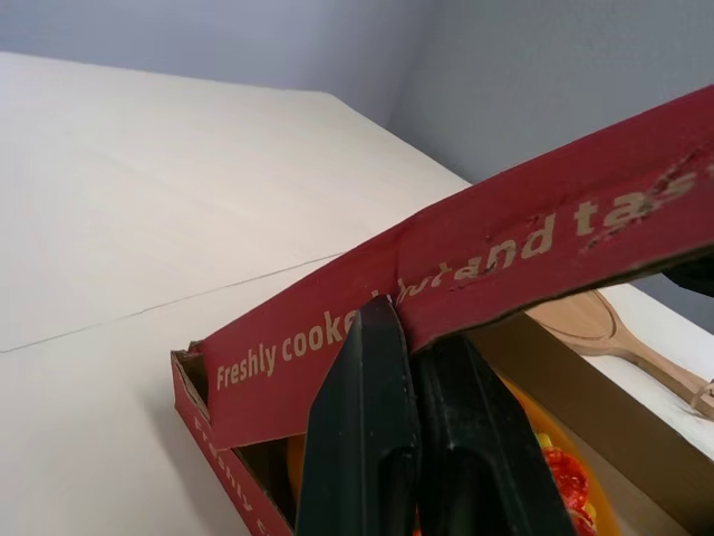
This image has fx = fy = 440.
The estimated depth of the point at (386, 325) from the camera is 0.077 m.
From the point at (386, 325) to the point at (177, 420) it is 0.157 m.
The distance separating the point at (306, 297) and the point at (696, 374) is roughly 0.498 m.
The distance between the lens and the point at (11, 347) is 0.197 m.
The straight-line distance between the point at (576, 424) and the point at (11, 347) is 0.329 m.
